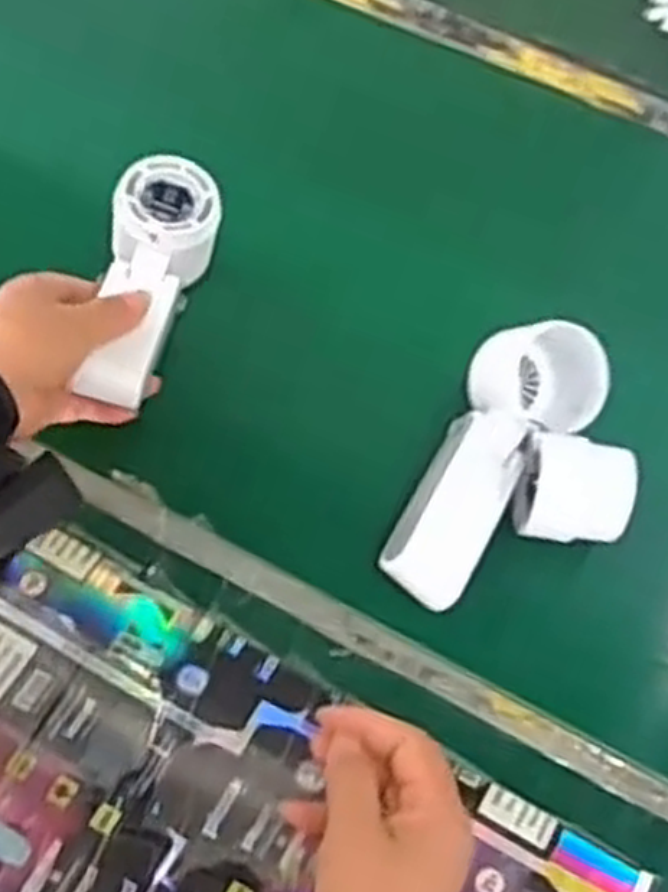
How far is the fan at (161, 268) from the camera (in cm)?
61.1
